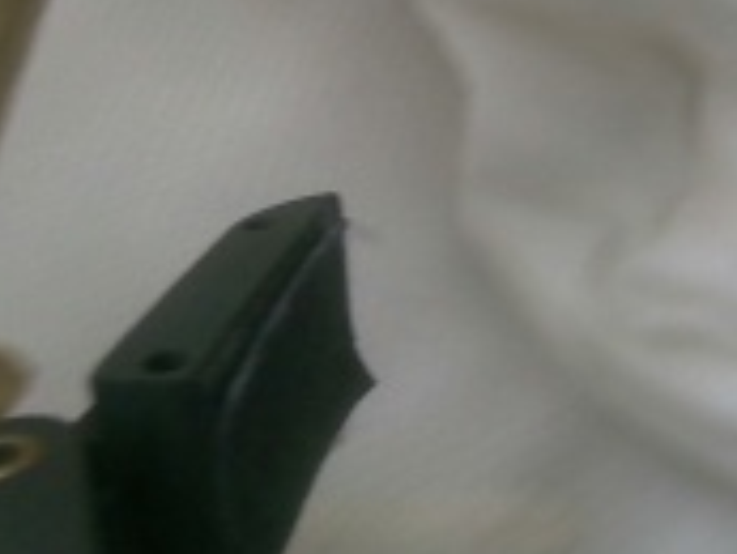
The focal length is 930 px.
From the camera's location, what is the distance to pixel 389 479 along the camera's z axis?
161mm

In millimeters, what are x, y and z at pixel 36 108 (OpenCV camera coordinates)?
(-68, -36, 208)

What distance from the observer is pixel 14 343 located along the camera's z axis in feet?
0.60

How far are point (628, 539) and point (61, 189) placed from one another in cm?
12.8

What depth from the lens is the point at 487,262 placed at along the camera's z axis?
0.564 feet

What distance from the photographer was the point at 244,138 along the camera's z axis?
0.644ft

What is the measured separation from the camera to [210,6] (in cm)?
21.5

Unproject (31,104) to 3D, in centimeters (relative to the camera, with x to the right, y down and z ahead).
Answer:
(-6.9, -3.7, 20.9)

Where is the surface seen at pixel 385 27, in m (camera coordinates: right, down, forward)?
(0.004, -0.055, 0.204)

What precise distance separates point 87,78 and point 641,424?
13.7 centimetres

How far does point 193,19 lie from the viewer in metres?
0.21

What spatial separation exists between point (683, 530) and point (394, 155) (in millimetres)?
90

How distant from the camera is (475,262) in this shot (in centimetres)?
17.4

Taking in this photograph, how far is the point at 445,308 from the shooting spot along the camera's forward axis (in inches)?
6.75

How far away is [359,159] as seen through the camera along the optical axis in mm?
188

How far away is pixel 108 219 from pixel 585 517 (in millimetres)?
107

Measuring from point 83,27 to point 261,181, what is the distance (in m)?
0.06
